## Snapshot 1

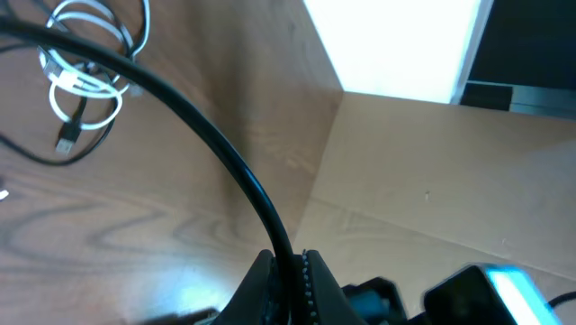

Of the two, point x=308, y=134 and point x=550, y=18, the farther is point x=308, y=134.
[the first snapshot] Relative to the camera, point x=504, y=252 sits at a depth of 767 millimeters.
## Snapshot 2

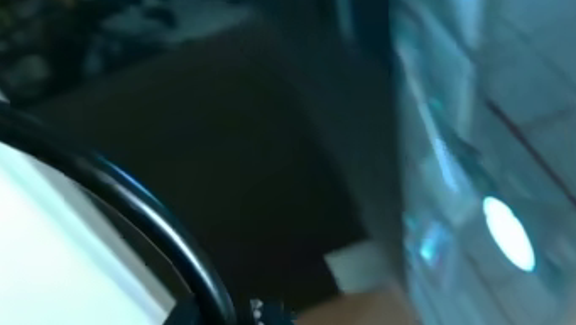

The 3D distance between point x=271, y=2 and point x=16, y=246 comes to 427 millimeters.
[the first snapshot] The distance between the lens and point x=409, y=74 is 845 millimeters.
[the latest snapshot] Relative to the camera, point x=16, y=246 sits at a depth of 648 millimeters.
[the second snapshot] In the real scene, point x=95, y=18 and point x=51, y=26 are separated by 46 millimeters, point to point.
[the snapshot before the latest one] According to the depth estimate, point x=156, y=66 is 392 millimeters from the camera.
